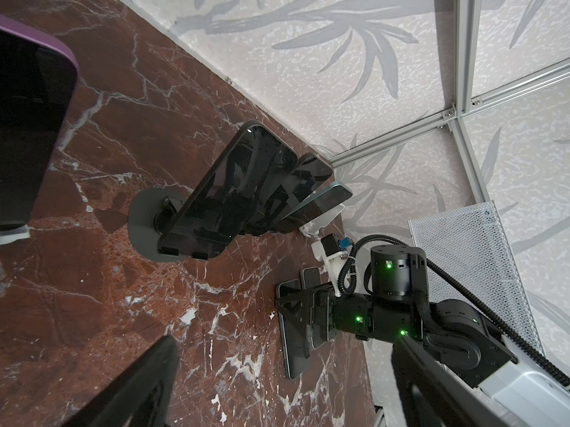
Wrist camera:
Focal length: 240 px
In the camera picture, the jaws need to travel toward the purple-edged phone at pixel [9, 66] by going up.
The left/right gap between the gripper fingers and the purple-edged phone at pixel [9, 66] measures eleven centimetres left.
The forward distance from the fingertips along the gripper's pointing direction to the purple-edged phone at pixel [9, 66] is five centimetres.
